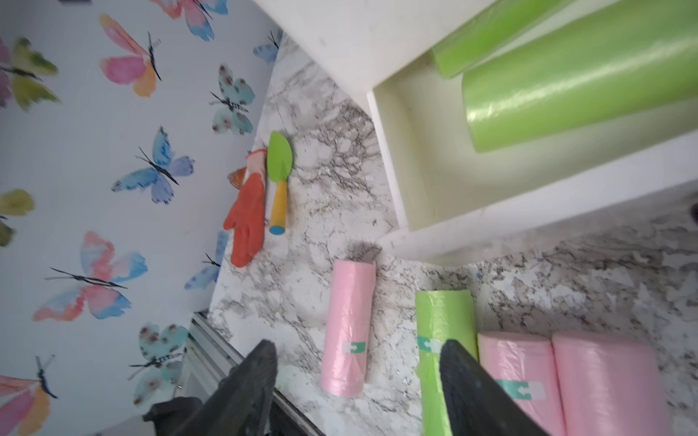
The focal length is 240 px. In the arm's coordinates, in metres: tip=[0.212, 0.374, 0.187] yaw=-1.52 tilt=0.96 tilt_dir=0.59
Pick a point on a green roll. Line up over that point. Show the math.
Green roll: at (445, 321)
Where the gripper would land: (452, 329)
Gap right in the picture ≈ -0.004 m
Gap up in the picture ≈ 0.005 m
Picture right, in the arm's axes = (cos(yaw), sin(yaw)) = (cos(-1.52), sin(-1.52)) = (0.051, -0.999)
Picture up, in the arm's axes = (-sin(yaw), cos(yaw)) = (0.999, 0.051)
Move = gap right × picture right + gap up × picture up = -0.004 × (0.051, -0.999) + 0.005 × (0.999, 0.051) = (0.005, 0.004) m
Goal = tip + move = (0.212, 0.374) + (0.005, 0.004) = (0.217, 0.378) m
Distance to move = √(0.005² + 0.004²) = 0.006 m
Lined up before the move (within 0.02 m)? 0.006 < 0.02, so yes
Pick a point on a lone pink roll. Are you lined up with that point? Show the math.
Lone pink roll: at (347, 329)
Where the gripper would land: (452, 329)
Gap right in the picture ≈ -0.108 m
Gap up in the picture ≈ -0.007 m
Picture right, in the arm's axes = (cos(yaw), sin(yaw)) = (cos(-1.52), sin(-1.52)) = (0.051, -0.999)
Picture up, in the arm's axes = (-sin(yaw), cos(yaw)) = (0.999, 0.051)
Move = gap right × picture right + gap up × picture up = -0.108 × (0.051, -0.999) + (-0.007) × (0.999, 0.051) = (-0.013, 0.108) m
Goal = tip + move = (0.212, 0.374) + (-0.013, 0.108) = (0.199, 0.482) m
Distance to move = √((-0.013)² + 0.108²) = 0.109 m
Lined up (within 0.02 m)? 0.109 ≥ 0.02, so no
